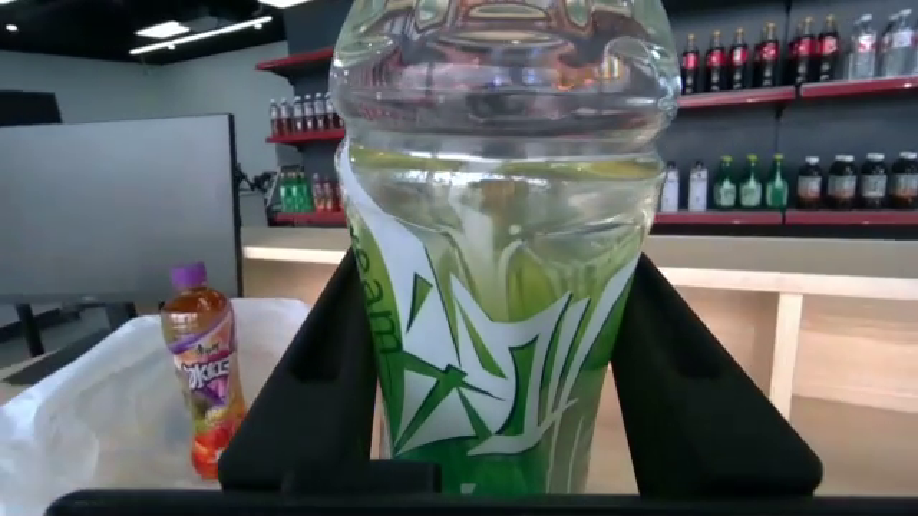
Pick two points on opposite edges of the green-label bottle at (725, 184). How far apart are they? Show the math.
Actual size ≈ 18.3 cm
Edges: (725, 156), (725, 208)
Size in the image = 208 - 156 = 52 px
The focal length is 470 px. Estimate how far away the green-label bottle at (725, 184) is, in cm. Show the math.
Distance = focal length × actual size / size in the image = 470 × 18.3 / 52 = 165.4 cm
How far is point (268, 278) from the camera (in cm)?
83.7
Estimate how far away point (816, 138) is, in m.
1.581
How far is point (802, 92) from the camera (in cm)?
149.3
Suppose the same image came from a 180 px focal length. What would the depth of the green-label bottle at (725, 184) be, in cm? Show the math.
Distance = focal length × actual size / size in the image = 180 × 18.3 / 52 = 63.3 cm
